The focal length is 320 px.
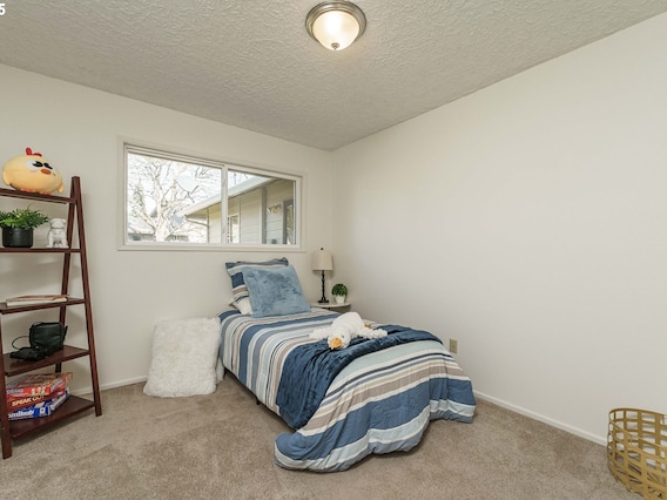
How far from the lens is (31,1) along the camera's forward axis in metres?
1.65

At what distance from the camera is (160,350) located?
255cm

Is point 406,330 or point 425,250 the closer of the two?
point 406,330

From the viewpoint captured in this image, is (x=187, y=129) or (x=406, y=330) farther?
(x=187, y=129)

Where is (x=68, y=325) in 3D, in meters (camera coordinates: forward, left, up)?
(2.42, 2.03, -0.58)

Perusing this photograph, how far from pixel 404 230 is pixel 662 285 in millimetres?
1798

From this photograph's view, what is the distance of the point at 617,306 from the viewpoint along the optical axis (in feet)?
6.28

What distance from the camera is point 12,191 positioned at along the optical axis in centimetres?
187

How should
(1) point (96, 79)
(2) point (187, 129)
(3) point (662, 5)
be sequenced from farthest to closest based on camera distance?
1. (2) point (187, 129)
2. (1) point (96, 79)
3. (3) point (662, 5)

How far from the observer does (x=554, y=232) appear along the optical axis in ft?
7.10

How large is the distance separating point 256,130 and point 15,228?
7.06ft

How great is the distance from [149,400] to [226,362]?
595 millimetres

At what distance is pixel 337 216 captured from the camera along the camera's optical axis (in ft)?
13.0

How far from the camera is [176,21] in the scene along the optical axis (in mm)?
1784

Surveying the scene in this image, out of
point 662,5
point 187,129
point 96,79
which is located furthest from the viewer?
point 187,129

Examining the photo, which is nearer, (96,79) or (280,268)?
(96,79)

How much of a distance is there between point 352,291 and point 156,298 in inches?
79.4

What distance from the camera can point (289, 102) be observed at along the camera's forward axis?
8.96 feet

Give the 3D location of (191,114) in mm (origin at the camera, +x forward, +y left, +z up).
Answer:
(2965, 1320, 1263)

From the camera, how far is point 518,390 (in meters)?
2.33

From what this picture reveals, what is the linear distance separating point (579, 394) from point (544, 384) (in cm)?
20

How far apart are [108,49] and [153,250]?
59.2 inches

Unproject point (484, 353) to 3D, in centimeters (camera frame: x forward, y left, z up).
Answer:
(253, -118, -81)
